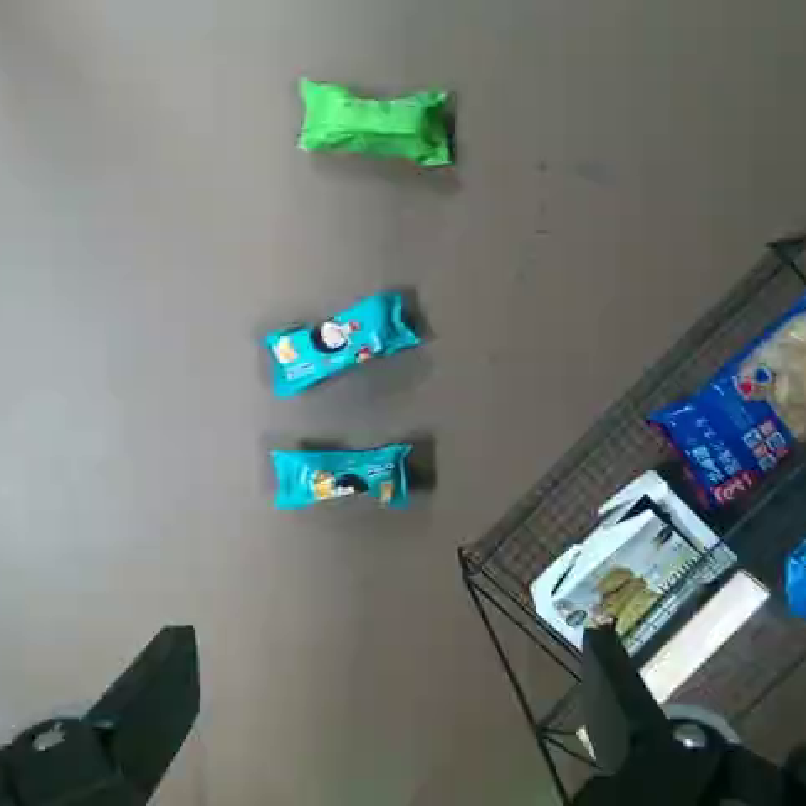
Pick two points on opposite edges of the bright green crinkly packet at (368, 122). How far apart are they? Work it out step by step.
Actual size ≈ 11.7 cm
Edges: (305, 117), (445, 129)
Apparent size = √((445 − 305)² + (129 − 117)²) = 141 px
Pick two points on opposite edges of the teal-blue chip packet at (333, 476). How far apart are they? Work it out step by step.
Actual size ≈ 11.4 cm
Edges: (276, 477), (407, 475)
Apparent size = √((407 − 276)² + (477 − 475)²) = 131 px
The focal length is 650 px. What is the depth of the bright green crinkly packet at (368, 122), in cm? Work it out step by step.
Distance from the camera = focal length × actual size / apparent size = 650 × 11.7 / 141 = 53.9 cm
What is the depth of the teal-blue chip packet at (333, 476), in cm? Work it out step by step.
Distance from the camera = focal length × actual size / apparent size = 650 × 11.4 / 131 = 56.6 cm
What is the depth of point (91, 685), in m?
0.622
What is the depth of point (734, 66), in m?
0.548
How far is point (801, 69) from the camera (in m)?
0.548
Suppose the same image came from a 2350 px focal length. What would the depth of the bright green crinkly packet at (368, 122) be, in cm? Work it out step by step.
Distance from the camera = focal length × actual size / apparent size = 2350 × 11.7 / 141 = 195.0 cm
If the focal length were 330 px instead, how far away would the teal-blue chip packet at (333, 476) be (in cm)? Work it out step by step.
Distance from the camera = focal length × actual size / apparent size = 330 × 11.4 / 131 = 28.7 cm
